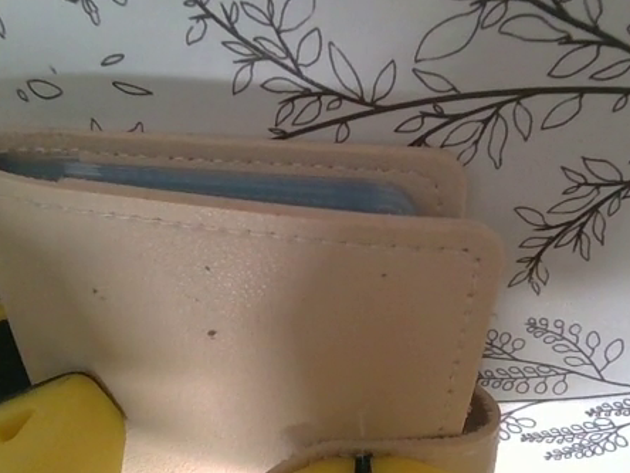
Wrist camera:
<question>Please tell me the depth of the card holder at (250, 296) as seen from the camera.</question>
<answer>Roughly 7.6 cm</answer>
<question>How far is the card holder at (250, 296) away from point (426, 34)?</question>
<answer>Roughly 4.1 cm</answer>
<question>How far do you reckon point (294, 321) is from point (598, 365)?</question>
<answer>Roughly 5.3 cm</answer>
<question>What's the range from the camera to point (30, 425)?</question>
<answer>Roughly 8.0 cm</answer>
<question>Camera-to-point (294, 321) range?</question>
<answer>Roughly 7.7 cm</answer>
<question>Camera-to-point (598, 365) range?</question>
<answer>Roughly 8.9 cm</answer>
<question>If I'm looking through this camera, how far away is point (100, 335)?</question>
<answer>Roughly 8.7 cm</answer>
<question>So how far away from us is point (545, 78) in this picture?</question>
<answer>Roughly 7.0 cm</answer>
